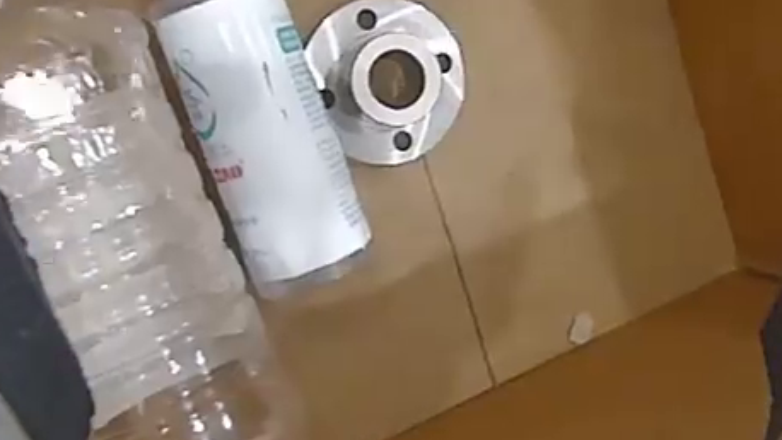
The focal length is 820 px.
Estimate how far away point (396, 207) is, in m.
0.285
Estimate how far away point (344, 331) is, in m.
0.280
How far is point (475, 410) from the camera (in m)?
0.286
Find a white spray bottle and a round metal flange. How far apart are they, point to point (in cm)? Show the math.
White spray bottle: pixel (226, 33), depth ≈ 22.7 cm
Round metal flange: pixel (386, 58), depth ≈ 26.6 cm
Gap across the image ≈ 4.4 cm
Depth gap = 26.6 − 22.7 = 3.9 cm
Straight-line distance = √(gap across the image² + depth gap²) = √(4.4² + 3.9²) = 5.9 cm
